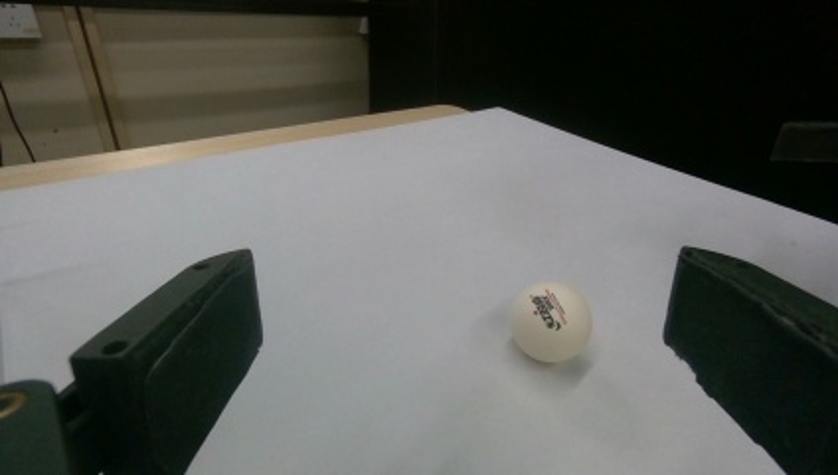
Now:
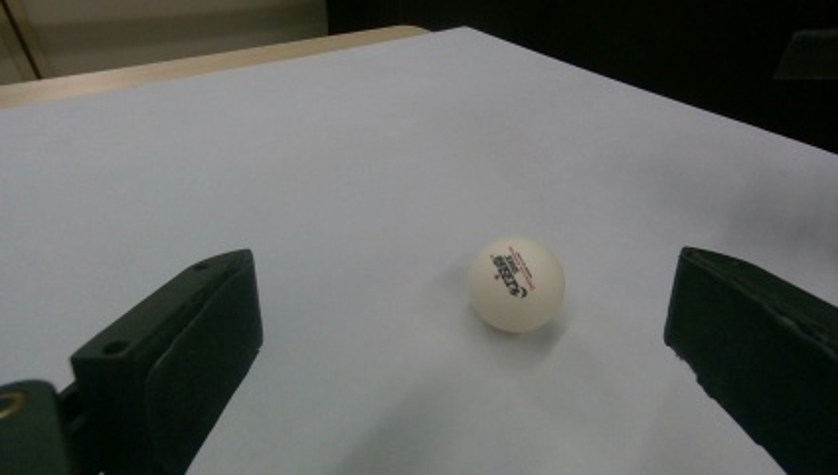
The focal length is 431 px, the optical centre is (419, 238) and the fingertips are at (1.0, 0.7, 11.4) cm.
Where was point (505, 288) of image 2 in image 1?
[542, 321]
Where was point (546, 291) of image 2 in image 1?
[577, 327]
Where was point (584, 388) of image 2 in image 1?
[610, 413]
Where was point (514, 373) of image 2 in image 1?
[548, 398]
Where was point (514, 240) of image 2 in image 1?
[550, 284]
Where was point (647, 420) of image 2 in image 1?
[668, 441]
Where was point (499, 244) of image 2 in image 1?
[536, 287]
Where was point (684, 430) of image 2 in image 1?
[702, 451]
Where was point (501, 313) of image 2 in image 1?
[538, 345]
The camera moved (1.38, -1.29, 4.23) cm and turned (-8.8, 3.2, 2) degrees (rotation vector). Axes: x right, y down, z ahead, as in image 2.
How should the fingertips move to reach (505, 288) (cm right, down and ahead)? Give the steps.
Match in image 1: (542, 321)
Lens distortion: small
Corrected for the turn = (542, 321) rotated by (8.8, -3.2, -2) degrees = (516, 249)
Parallax in y = 249 − 288 = -39 px
Pixels from centre = 249 − 238 = 11 px
Depth = (focal length × move down − pixels from centre × move ahead) ÷ parallax = (431 × (-1.29) − 11 × 4.23) ÷ (-39) = (-555.99 − 46.53) ÷ (-39) = -602.52 ÷ (-39) = 15.4 cm
Right of the camera = (x − centre x) × depth ÷ focal length = (505 − 419) × 15.4 ÷ 431 = 3.1 cm
Down from the camera = (y − centre y) × depth ÷ focal length = (288 − 238) × 15.4 ÷ 431 = 1.8 cm
Offset = (right, down, depth) − fingertips = (3.1, 1.8, 15.4) − (1.0, 0.7, 11.4) = (2.1, 1.1, 4.0) cm
Between the fingers? no
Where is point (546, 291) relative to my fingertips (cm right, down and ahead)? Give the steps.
Match in image 1: (577, 327)
Lens distortion: small
Corrected for the turn = (577, 327) rotated by (8.8, -3.2, -2) degrees = (549, 254)
Parallax in y = 254 − 291 = -37 px
Pixels from centre = 254 − 238 = 16 px
Depth = (focal length × move down − pixels from centre × move ahead) ÷ parallax = (431 × (-1.29) − 16 × 4.23) ÷ (-37) = (-555.99 − 67.68) ÷ (-37) = -623.67 ÷ (-37) = 16.9 cm
Right of the camera = (x − centre x) × depth ÷ focal length = (546 − 419) × 16.9 ÷ 431 = 5.0 cm
Down from the camera = (y − centre y) × depth ÷ focal length = (291 − 238) × 16.9 ÷ 431 = 2.1 cm
Offset = (right, down, depth) − fingertips = (5.0, 2.1, 16.9) − (1.0, 0.7, 11.4) = (4.0, 1.4, 5.5) cm
Between the fingers? no
